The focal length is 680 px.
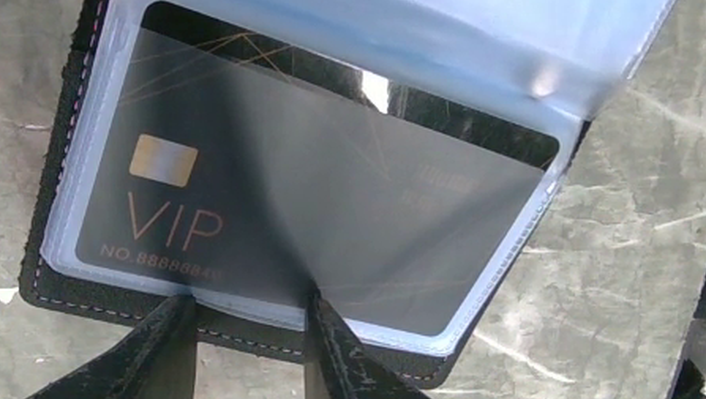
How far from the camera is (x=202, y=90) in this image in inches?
4.79

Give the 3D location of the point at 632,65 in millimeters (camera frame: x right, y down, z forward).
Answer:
(54, -26, 141)

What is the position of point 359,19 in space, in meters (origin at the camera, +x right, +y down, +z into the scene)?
(0.001, -0.032, 0.123)

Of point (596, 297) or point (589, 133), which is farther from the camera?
point (596, 297)

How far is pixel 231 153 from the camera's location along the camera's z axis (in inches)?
5.05

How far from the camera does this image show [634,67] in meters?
0.143

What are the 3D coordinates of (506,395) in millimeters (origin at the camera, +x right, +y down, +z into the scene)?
(40, 52, 185)

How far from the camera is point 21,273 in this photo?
0.451ft

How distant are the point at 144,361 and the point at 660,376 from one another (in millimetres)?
153

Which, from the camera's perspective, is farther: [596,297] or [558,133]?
[596,297]

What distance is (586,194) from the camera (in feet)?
0.537

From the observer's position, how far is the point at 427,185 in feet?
0.462

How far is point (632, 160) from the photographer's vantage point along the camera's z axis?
16.3cm

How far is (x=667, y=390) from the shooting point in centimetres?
19.8

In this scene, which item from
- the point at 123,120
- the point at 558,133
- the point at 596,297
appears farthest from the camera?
the point at 596,297

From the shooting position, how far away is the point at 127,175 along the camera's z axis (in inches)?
4.97

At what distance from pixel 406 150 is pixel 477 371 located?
2.85 inches

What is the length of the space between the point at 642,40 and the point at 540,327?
7.4 centimetres

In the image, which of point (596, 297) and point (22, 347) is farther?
point (596, 297)

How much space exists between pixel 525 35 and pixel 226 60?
5.5cm

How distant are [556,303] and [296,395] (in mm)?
69

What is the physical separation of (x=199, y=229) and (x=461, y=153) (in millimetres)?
54

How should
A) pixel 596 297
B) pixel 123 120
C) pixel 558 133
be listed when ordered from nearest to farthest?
1. pixel 123 120
2. pixel 558 133
3. pixel 596 297
